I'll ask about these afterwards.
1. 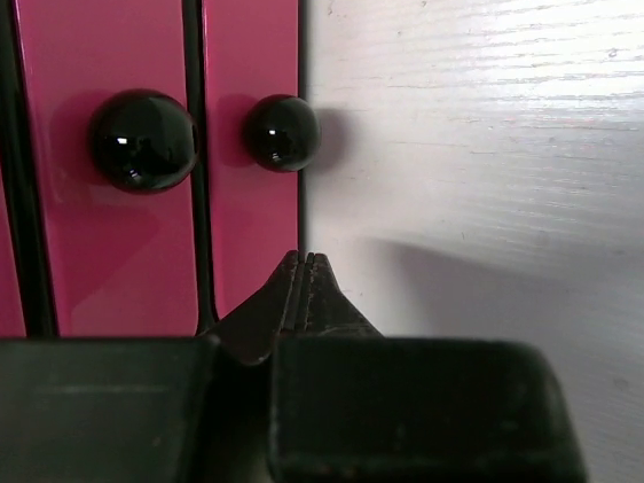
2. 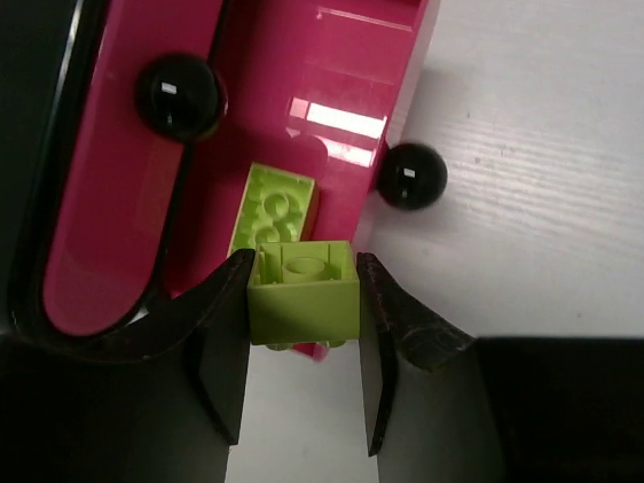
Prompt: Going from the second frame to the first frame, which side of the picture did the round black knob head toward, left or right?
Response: left

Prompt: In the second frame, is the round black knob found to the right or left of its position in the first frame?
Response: right

